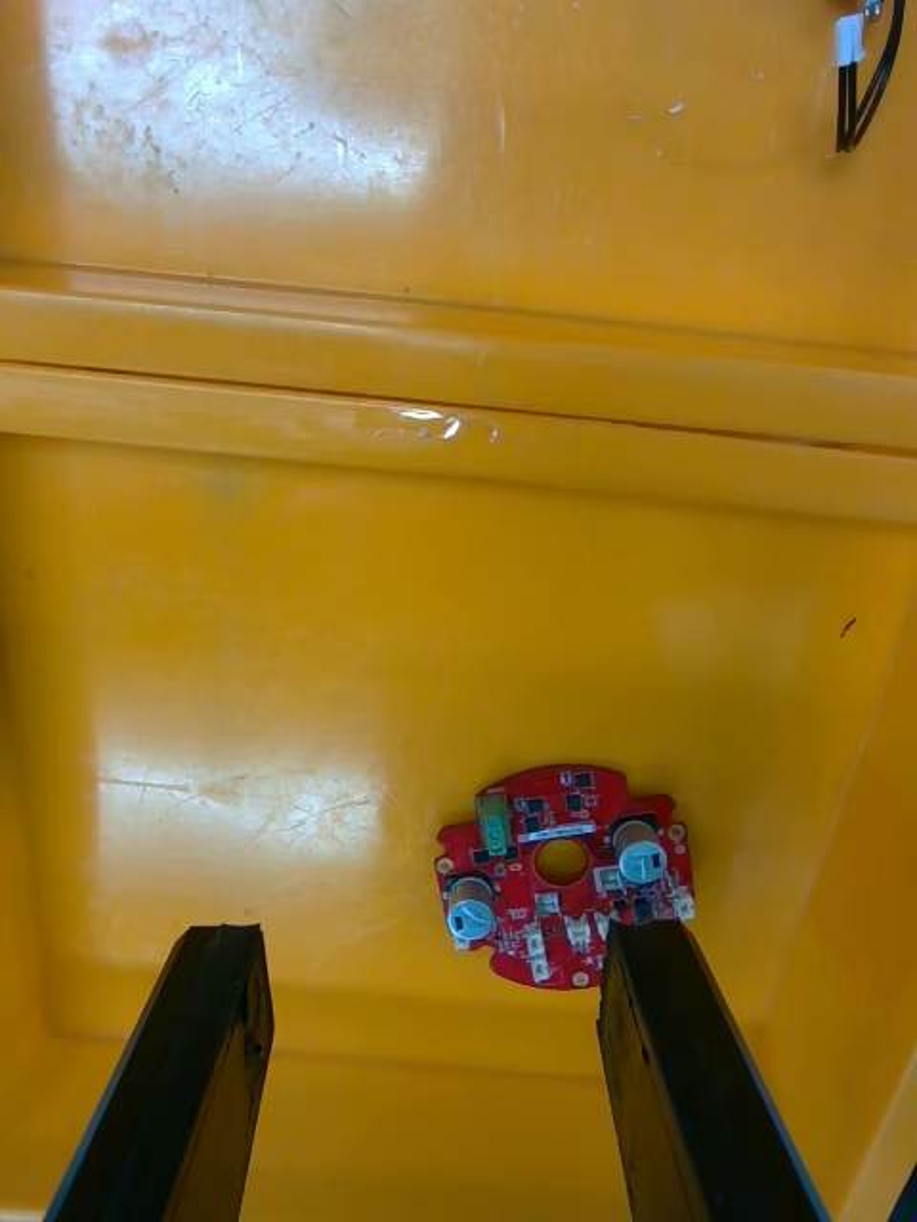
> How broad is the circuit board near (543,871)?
~9.1 cm
